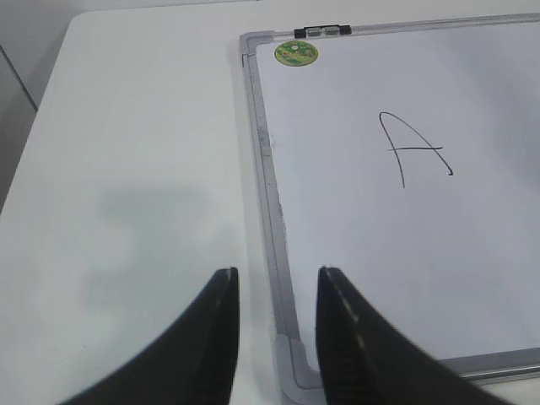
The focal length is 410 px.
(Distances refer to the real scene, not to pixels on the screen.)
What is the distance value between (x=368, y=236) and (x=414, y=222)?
44 mm

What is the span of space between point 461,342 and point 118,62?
0.468 m

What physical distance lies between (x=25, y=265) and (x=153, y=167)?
136 mm

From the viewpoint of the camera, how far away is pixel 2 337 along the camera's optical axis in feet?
1.004

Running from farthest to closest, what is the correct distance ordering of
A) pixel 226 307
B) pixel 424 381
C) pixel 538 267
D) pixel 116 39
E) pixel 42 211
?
pixel 116 39 → pixel 42 211 → pixel 538 267 → pixel 226 307 → pixel 424 381

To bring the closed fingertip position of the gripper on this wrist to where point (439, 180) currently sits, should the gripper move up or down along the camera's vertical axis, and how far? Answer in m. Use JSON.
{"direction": "up", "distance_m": 0.043}

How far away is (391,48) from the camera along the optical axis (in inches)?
20.54

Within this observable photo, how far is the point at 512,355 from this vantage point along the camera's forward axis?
0.962 feet

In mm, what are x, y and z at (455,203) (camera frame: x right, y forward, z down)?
(166, 375, 13)

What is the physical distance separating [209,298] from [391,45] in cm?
50.5

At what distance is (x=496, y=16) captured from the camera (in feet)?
1.834

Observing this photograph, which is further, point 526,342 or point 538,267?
point 538,267

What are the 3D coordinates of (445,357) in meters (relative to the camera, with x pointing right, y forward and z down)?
(0.123, 0.294, 0.118)

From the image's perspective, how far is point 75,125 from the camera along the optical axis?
17.50 inches

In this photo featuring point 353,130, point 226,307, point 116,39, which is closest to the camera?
point 226,307

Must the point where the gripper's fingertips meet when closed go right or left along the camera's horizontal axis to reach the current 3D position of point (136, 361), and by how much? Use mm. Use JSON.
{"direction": "left", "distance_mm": 26}

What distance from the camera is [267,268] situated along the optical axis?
1.109ft

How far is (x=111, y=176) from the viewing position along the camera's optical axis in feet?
1.311

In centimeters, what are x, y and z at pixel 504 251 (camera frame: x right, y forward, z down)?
(19.2, 34.4, 5.2)

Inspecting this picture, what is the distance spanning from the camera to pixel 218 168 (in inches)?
15.94

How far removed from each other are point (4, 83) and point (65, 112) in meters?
0.277

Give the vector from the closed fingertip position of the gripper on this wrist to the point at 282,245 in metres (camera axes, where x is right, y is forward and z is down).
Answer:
(0.008, 0.230, 0.013)

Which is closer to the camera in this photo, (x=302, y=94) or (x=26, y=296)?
(x=26, y=296)

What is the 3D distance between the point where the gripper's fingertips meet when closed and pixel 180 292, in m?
0.224

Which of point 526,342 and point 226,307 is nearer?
point 226,307

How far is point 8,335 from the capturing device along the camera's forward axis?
1.008 feet

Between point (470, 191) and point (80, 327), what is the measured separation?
347 millimetres
